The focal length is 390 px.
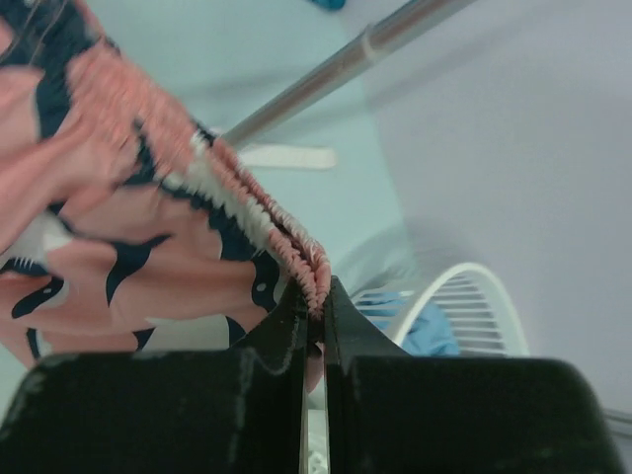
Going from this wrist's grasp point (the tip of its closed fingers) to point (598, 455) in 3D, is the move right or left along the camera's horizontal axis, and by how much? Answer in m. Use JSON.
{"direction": "right", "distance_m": 0.023}

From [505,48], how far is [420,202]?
0.265 meters

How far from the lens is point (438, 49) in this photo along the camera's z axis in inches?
21.75

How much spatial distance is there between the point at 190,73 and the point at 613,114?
0.506 metres

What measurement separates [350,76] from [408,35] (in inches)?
2.25

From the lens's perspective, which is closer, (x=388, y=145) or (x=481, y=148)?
(x=481, y=148)

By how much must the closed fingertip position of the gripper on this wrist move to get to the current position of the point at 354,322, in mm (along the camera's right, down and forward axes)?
(10, 4, -52)

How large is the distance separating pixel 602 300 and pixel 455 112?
0.344 m

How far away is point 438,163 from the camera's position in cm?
62.5

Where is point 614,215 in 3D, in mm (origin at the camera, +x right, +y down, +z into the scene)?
(382, -31, 495)

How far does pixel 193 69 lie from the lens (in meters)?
0.457

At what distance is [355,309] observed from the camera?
107mm

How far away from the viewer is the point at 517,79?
504 mm

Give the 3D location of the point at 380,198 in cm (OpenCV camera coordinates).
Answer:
(10.5, -7.0, 67.4)

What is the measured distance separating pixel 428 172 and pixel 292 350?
23.93 inches

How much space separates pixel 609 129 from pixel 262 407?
572 mm

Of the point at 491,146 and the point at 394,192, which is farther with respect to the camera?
the point at 394,192

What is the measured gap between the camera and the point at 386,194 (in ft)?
2.253

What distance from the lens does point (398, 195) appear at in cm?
70.0

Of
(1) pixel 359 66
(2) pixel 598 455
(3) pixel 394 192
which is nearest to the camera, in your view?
(2) pixel 598 455

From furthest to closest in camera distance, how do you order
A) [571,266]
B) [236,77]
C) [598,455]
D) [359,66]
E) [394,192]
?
[394,192], [571,266], [236,77], [359,66], [598,455]

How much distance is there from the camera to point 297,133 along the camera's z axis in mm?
559

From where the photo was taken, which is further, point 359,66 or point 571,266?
point 571,266

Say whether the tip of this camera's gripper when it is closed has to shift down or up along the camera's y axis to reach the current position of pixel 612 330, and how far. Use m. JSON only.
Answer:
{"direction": "down", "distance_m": 0.115}

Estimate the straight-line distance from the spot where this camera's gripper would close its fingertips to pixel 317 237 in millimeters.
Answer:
419

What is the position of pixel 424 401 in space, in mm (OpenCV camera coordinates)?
(9, 14, 32)

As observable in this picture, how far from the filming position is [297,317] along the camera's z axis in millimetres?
100
